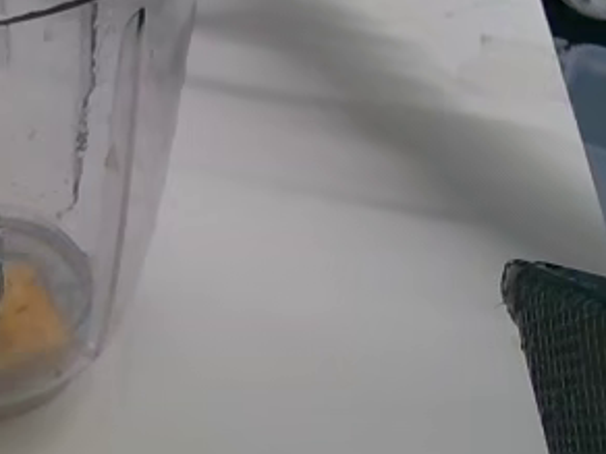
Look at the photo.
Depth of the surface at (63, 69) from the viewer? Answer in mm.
About 144 mm from the camera.
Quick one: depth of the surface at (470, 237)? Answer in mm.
The surface at (470, 237) sits about 344 mm away.
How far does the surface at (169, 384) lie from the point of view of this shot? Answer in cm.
Roughly 26.5 cm.
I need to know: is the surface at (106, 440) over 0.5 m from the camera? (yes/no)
no
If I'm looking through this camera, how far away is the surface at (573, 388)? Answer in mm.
Depth: 89 mm.
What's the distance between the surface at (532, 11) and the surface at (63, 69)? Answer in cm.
Roughly 40.1 cm in a straight line.
